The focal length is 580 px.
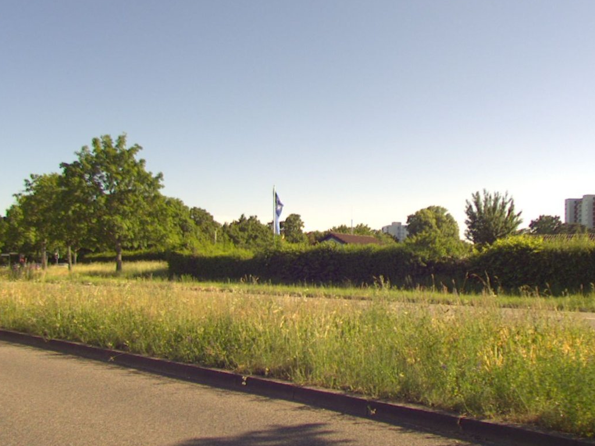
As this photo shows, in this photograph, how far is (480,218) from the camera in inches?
1288

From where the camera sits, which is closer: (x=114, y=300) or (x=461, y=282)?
(x=114, y=300)

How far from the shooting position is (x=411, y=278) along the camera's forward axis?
30.8 m

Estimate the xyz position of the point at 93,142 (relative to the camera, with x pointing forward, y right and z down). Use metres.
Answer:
(52.25, -18.09, -6.86)

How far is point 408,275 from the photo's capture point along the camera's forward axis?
31.4 metres

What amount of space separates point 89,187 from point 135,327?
4402 centimetres

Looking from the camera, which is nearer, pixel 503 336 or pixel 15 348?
pixel 503 336

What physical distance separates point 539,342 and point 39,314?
10146mm

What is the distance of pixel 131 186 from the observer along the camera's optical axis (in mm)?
51236

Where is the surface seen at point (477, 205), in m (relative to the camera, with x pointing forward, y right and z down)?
(32.77, 10.21, -0.94)

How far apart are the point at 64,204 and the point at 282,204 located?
18756 mm

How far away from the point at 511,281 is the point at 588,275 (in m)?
3.51

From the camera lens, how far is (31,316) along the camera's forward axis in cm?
1220

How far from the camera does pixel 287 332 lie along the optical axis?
7.79m

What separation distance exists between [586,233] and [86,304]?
23753 mm

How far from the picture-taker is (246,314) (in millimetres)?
9373

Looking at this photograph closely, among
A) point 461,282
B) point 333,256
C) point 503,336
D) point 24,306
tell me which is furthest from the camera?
point 333,256

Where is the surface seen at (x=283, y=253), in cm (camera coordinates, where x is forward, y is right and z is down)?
(3811, -89, 195)

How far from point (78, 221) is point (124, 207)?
5.94 meters

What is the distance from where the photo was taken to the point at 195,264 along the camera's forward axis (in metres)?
44.3

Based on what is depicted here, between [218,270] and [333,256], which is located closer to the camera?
[333,256]

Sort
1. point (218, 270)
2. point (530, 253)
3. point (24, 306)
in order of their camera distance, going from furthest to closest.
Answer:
point (218, 270) > point (530, 253) > point (24, 306)

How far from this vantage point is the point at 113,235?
2102 inches
